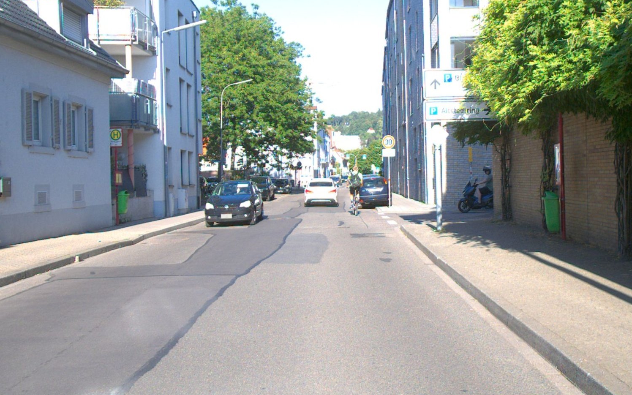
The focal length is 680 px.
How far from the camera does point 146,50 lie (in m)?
26.0

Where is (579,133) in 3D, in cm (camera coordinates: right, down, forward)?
(499, -116, 1275)

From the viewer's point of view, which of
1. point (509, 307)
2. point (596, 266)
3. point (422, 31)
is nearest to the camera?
point (509, 307)

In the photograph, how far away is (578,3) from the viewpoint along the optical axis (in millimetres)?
8594

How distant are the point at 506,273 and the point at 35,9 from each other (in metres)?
14.2

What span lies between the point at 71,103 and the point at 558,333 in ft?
51.5

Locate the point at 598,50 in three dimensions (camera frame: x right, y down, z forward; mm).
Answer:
(3461, -1710, 8197)

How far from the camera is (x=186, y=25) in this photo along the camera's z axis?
111 feet

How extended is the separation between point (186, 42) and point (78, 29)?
14611 mm

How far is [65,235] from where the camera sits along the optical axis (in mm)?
18184

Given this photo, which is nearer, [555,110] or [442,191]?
[555,110]

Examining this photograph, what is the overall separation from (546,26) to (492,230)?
7.76 meters

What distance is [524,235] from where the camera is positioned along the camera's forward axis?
47.5ft

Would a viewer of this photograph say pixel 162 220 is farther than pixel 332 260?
Yes

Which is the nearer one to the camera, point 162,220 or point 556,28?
point 556,28

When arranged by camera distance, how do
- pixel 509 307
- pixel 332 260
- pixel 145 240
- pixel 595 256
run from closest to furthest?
pixel 509 307 → pixel 595 256 → pixel 332 260 → pixel 145 240

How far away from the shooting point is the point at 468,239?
14563 mm

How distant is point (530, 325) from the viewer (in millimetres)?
6728

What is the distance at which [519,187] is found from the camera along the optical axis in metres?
17.5

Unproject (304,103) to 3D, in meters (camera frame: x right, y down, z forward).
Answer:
(-1.05, -8.28, 62.64)

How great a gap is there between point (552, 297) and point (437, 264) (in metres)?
4.63

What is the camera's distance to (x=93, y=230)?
20168 millimetres

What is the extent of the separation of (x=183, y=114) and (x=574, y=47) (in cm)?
2567
